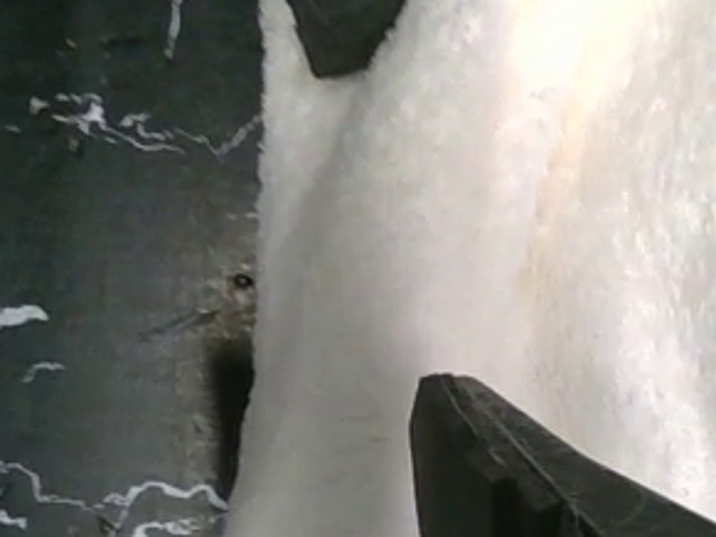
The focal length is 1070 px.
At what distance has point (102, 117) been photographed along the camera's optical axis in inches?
8.64

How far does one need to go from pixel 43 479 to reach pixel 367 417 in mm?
80

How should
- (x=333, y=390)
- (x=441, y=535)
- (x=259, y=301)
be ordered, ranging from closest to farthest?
1. (x=441, y=535)
2. (x=333, y=390)
3. (x=259, y=301)

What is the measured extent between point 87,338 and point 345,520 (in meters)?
0.075

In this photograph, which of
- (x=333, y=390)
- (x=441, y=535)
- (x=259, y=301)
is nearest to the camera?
(x=441, y=535)

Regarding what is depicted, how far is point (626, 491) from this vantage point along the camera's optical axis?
3.98 inches

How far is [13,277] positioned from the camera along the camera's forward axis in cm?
22.1

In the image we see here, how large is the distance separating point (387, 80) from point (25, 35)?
3.29 inches

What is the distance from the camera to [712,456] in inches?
7.31

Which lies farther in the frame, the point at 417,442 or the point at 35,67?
the point at 35,67

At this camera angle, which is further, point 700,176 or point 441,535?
point 700,176

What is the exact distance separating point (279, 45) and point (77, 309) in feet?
0.225

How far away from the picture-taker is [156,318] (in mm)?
217

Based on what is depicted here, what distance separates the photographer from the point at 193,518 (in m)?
0.215

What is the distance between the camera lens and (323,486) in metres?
0.177

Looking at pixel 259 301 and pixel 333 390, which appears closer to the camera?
pixel 333 390

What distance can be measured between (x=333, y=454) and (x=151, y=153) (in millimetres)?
77

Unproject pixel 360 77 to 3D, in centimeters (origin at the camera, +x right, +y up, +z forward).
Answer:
(0.0, 3.5, 19.6)

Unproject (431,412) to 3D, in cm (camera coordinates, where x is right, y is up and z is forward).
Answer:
(0.9, -1.8, 13.6)

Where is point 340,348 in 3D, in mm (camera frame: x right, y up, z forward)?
(-3, -14, 186)

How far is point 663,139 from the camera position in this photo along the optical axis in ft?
0.610

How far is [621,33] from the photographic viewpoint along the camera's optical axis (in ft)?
0.618
